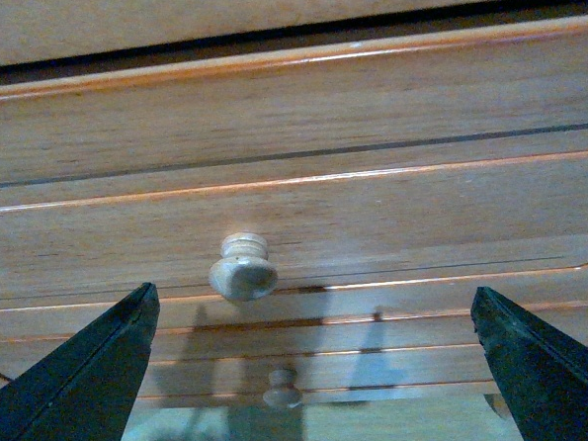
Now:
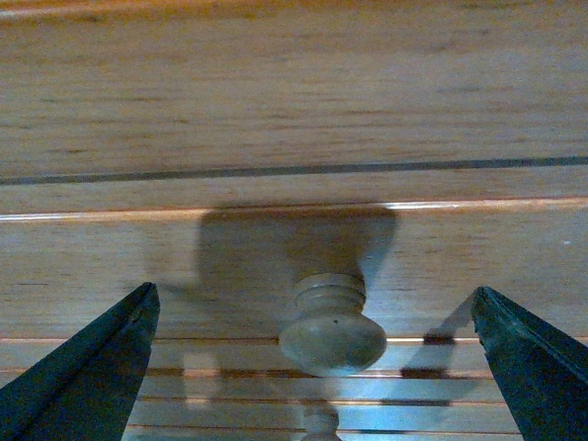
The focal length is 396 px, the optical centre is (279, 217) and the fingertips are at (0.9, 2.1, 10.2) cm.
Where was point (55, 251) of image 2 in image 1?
[62, 228]
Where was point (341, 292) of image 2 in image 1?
[247, 244]
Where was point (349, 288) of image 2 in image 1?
[253, 241]
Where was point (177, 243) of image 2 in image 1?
[139, 216]
